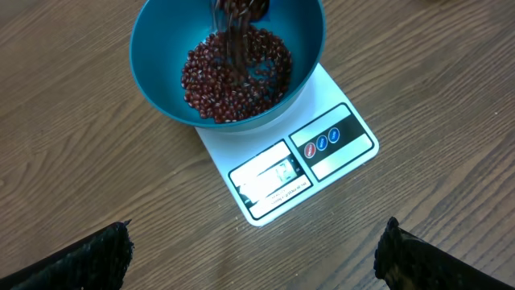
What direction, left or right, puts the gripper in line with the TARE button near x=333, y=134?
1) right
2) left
1
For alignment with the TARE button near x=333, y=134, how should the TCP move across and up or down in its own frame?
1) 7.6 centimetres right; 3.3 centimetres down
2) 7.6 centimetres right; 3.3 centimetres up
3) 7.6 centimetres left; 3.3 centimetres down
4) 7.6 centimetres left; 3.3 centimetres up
1
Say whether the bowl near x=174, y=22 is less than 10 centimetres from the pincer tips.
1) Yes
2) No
2
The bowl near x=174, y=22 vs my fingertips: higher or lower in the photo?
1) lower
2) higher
2
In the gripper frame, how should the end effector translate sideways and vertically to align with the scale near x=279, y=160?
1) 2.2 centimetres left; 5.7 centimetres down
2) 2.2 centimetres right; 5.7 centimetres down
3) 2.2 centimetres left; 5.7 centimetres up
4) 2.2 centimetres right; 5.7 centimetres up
2
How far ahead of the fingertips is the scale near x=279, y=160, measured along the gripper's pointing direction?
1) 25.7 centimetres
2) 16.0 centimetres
2
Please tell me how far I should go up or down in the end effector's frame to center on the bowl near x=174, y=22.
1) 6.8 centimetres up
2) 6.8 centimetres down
1
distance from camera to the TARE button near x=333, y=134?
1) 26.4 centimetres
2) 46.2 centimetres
1
